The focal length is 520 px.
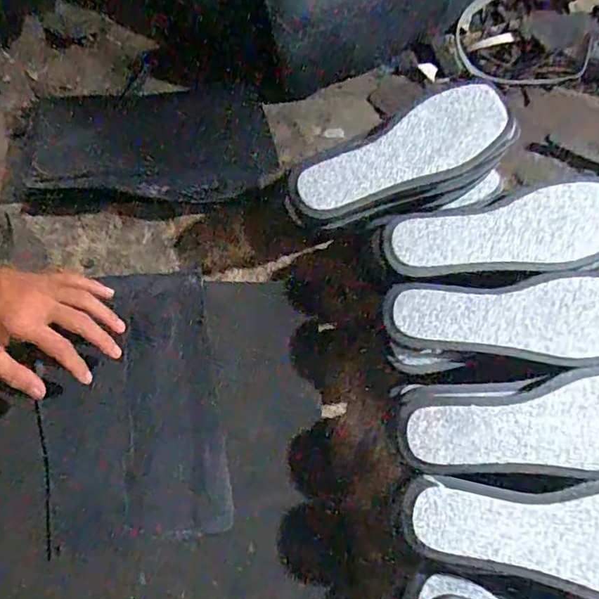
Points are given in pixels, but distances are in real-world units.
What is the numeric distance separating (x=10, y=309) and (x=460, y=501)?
404mm

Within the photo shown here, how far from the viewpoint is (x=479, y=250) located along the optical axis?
1.722 feet

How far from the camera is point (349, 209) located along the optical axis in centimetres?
51.8

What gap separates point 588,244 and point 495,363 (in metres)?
0.149

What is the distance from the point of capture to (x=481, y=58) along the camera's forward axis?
0.776 m

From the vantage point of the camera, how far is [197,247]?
573 mm

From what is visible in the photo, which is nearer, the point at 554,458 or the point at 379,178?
the point at 554,458

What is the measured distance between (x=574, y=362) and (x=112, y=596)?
464 mm

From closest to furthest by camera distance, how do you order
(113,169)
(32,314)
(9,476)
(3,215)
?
(32,314) → (9,476) → (3,215) → (113,169)

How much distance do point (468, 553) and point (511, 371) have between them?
0.518ft

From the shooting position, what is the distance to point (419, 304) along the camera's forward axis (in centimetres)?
50.3

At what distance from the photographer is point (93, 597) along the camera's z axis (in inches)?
18.04

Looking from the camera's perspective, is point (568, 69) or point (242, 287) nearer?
point (242, 287)

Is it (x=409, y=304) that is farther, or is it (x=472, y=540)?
(x=409, y=304)

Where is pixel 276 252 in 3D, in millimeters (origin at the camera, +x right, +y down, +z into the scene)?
(-28, -52, 572)

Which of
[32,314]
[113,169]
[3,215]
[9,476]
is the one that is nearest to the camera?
[32,314]

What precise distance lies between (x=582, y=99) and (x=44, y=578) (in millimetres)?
823

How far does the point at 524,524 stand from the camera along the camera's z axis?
444 mm

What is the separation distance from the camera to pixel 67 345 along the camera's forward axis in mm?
442

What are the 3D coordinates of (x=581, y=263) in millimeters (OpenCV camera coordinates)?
(256, -34, 533)

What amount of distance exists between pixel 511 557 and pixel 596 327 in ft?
0.706

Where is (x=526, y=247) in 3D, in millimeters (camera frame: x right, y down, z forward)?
(207, -49, 531)

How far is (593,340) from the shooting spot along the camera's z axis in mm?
507
